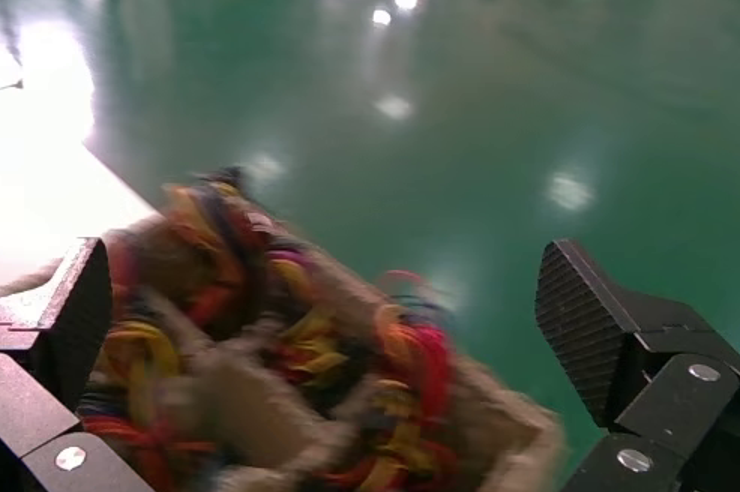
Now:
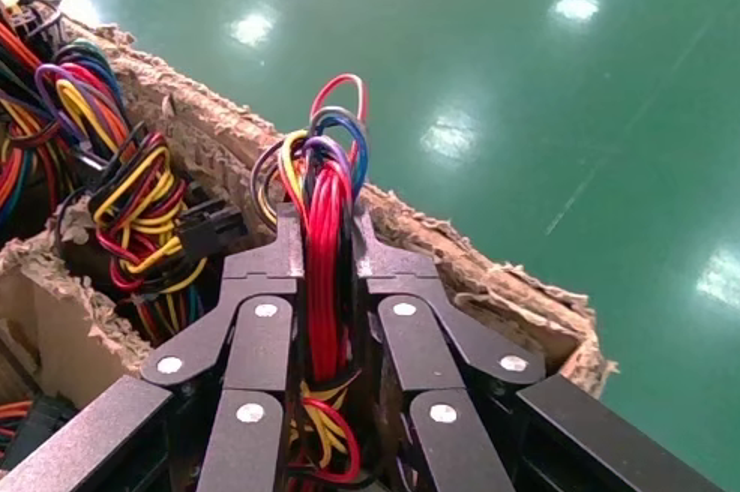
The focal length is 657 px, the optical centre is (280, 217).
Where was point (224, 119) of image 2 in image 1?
[354, 290]
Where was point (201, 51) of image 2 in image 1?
hidden
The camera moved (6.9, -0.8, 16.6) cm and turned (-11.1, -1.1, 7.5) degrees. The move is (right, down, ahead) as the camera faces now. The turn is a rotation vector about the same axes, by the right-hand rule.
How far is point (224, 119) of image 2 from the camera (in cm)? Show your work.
Match in image 1: (354, 290)
Lens distortion: small
With the camera's turn undone = (354, 290) rotated by (11.1, 1.1, -7.5) degrees = (367, 152)
Disparity in x = 367 − 224 = 143 px
Pixels from centre = 367 − 280 = 87 px
Depth = (focal length × move right − pixels from centre × move ahead) ÷ disparity = (657 × 6.9 − 87 × 16.6) ÷ 143 = (4533.3 − 1444.2) ÷ 143 = 3089.1 ÷ 143 = 21.6 cm
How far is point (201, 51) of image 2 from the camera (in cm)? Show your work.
Match in image 1: hidden, so can't triangulate
Depth by eye ≈ 176.0 cm
